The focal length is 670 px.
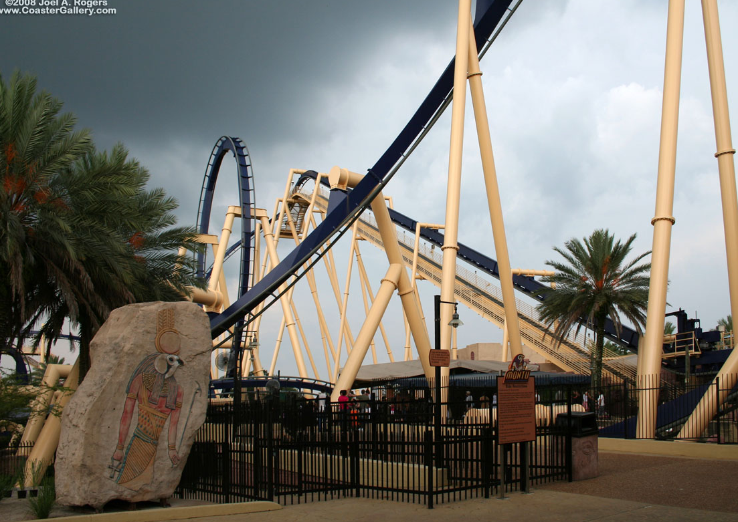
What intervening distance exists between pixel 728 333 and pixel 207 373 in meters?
36.3

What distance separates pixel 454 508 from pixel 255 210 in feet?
78.5

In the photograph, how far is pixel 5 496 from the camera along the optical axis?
9605 millimetres

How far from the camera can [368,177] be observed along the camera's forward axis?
19535 mm

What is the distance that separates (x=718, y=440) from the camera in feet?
42.2

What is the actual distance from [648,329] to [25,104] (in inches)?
540

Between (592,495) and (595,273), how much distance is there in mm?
15457

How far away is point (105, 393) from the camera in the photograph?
313 inches

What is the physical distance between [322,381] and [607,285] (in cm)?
1346

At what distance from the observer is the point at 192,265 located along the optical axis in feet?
53.0

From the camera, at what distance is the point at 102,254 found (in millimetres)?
12922

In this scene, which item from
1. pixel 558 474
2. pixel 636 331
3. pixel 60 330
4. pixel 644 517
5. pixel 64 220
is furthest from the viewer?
pixel 636 331

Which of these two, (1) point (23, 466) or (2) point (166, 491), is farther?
(1) point (23, 466)

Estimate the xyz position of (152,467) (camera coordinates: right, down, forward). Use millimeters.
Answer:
(-2682, 2566, 8266)

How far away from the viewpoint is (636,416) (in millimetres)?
15274

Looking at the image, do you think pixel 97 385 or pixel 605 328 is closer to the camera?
pixel 97 385

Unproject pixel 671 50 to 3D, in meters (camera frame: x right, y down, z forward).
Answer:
(7.19, -5.01, 15.83)

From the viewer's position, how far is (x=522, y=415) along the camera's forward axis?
934 centimetres

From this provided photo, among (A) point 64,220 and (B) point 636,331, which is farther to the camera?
(B) point 636,331

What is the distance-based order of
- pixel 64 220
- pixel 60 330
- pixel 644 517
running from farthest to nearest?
pixel 60 330 > pixel 64 220 > pixel 644 517

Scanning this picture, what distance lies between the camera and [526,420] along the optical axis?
9399 millimetres

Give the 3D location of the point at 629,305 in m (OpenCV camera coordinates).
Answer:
(9.19, 1.56, 23.50)

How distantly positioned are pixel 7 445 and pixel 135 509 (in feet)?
32.5
